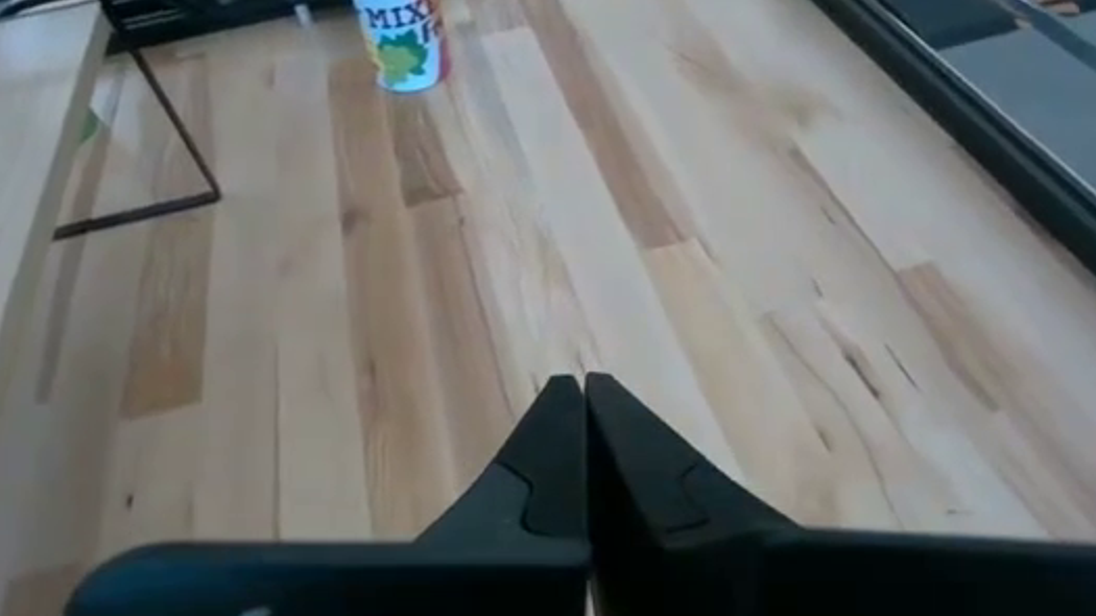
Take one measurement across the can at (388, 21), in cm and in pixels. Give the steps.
True span ≈ 5.9 cm
Endpoints: (361, 26), (439, 12)
Span in pixels = √((439 − 361)² + (26 − 12)²) = 79 px
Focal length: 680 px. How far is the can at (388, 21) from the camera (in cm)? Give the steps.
Distance from the camera = focal length × true span / span in pixels = 680 × 5.9 / 79 = 50.8 cm
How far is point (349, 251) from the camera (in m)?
0.440
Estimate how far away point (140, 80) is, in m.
0.598
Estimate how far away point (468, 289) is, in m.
0.409
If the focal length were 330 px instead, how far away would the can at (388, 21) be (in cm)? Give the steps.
Distance from the camera = focal length × true span / span in pixels = 330 × 5.9 / 79 = 24.6 cm
